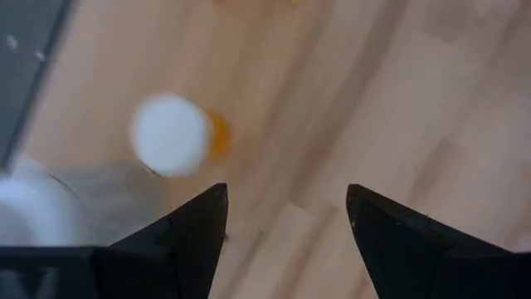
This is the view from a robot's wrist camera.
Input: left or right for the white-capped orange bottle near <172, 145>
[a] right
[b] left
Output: b
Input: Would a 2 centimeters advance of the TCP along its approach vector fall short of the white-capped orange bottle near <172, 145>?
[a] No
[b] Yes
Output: b
